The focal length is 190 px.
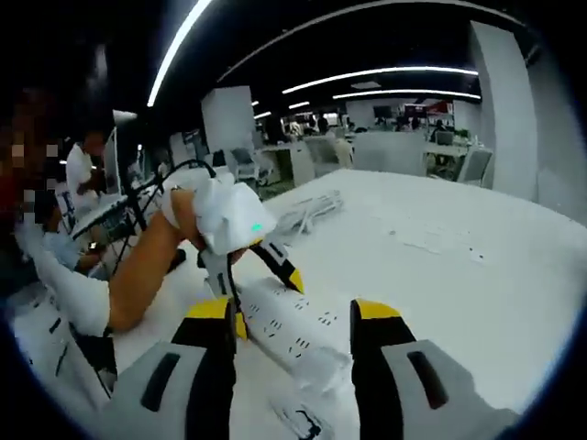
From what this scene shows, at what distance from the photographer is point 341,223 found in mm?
498

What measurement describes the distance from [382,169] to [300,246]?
0.868 meters

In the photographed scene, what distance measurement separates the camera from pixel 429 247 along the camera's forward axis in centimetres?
33.2

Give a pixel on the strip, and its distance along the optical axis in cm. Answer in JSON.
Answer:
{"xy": [289, 335], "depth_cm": 20.5}

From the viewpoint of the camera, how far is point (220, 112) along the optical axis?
12.215 feet

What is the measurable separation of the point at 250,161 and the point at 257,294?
3.093 metres

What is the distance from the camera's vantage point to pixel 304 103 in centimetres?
469.2

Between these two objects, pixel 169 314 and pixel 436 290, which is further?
pixel 169 314

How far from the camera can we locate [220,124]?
3824 mm

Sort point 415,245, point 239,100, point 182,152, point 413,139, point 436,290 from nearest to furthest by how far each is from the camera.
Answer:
point 436,290
point 415,245
point 413,139
point 239,100
point 182,152

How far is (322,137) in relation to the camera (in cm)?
185.5

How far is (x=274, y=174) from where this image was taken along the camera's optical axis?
336.1 centimetres

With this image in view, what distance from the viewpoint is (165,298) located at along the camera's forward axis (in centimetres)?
31.3

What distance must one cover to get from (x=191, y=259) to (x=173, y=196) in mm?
260

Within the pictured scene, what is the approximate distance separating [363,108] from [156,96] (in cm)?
518.8

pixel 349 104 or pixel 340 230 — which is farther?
pixel 349 104

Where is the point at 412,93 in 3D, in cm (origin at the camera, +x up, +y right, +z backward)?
(321.6, 305.2, -346.1)

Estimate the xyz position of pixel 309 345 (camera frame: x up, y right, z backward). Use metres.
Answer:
(-0.143, 0.019, -0.186)
